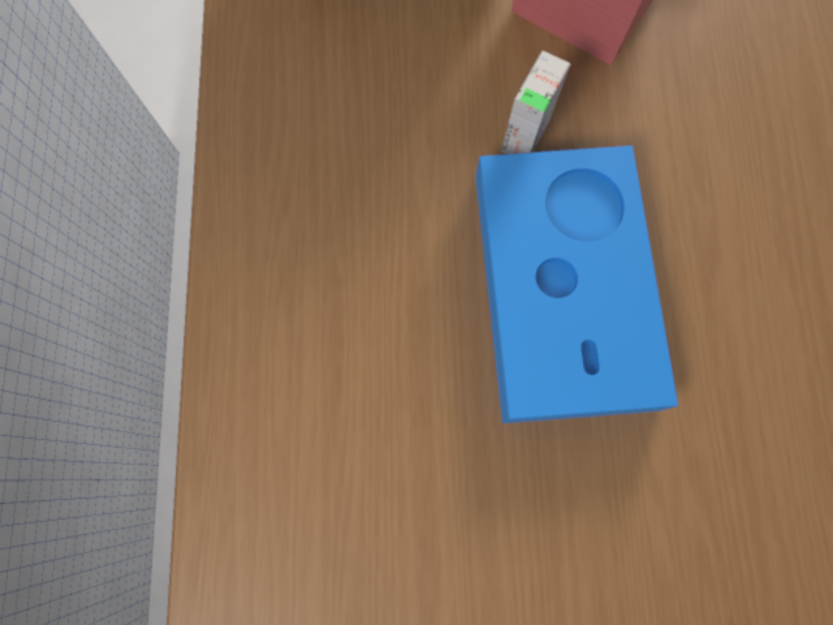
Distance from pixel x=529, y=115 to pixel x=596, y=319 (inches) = 4.2 in
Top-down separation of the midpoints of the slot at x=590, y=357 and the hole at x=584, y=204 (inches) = 3.2 in
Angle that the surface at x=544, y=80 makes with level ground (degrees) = 0 deg
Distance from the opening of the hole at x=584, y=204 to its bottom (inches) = 0.2 in
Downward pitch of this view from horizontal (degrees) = 76 deg
